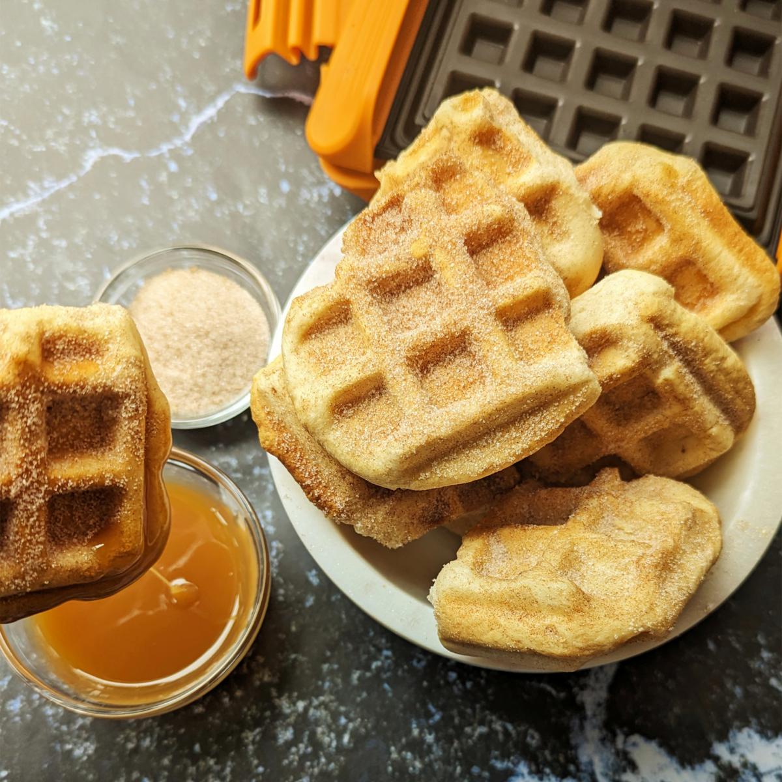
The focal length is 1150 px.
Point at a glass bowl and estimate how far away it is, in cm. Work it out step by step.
Pixel: (202, 260)
Endpoints: (161, 249), (247, 406)
Span in the image = √((247 - 161)² + (406 - 249)²) = 179 px
Physical span ≈ 6.8 cm
Depth = focal length × physical span / span in the image = 1150 × 6.8 / 179 = 43.7 cm
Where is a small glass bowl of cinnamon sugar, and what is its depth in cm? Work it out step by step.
Pixel: (199, 326)
Endpoints: (165, 247), (236, 414)
Span in the image = √((236 - 165)² + (414 - 247)²) = 181 px
Physical span ≈ 6.7 cm
Depth = focal length × physical span / span in the image = 1150 × 6.7 / 181 = 42.6 cm
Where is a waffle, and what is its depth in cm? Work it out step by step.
Pixel: (437, 339)
Endpoints: (386, 486), (489, 184)
Span in the image = √((489 - 386)² + (486 - 184)²) = 319 px
Physical span ≈ 9.5 cm
Depth = focal length × physical span / span in the image = 1150 × 9.5 / 319 = 34.2 cm
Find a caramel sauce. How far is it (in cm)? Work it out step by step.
Pixel: (163, 603)
Endpoints: (79, 672), (246, 534)
Span in the image = √((246 - 79)² + (672 - 534)²) = 217 px
Physical span ≈ 7.4 cm
Depth = focal length × physical span / span in the image = 1150 × 7.4 / 217 = 39.2 cm
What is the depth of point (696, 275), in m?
0.376
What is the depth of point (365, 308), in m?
0.344
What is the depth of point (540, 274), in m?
0.340
